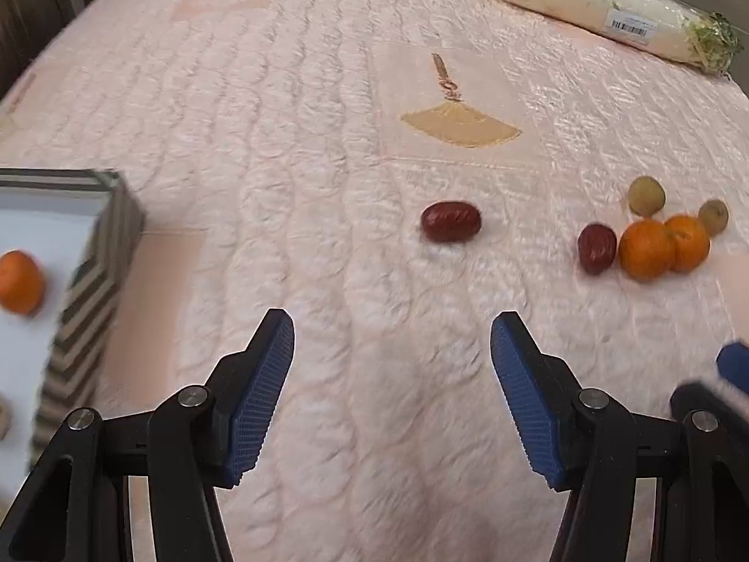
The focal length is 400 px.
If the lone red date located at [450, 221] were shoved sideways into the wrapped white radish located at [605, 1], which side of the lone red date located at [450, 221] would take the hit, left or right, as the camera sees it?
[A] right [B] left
[A]

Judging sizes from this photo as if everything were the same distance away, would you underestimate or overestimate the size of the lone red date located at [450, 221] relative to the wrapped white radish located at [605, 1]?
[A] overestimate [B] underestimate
[A]

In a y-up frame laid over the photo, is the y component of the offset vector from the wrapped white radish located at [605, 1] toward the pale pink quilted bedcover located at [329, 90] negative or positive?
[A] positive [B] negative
[B]

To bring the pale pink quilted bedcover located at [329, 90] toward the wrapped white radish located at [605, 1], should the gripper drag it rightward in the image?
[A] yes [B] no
[A]

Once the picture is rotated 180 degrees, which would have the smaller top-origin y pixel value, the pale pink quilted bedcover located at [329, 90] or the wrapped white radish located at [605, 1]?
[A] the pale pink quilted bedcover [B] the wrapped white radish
[A]

